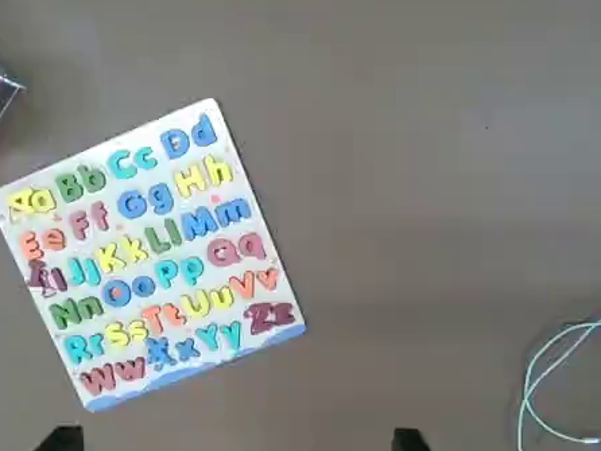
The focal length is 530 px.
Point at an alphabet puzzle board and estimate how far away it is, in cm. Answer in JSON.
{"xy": [139, 240], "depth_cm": 63.1}
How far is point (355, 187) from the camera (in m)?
0.623
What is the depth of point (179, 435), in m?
0.674
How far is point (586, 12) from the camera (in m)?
0.591
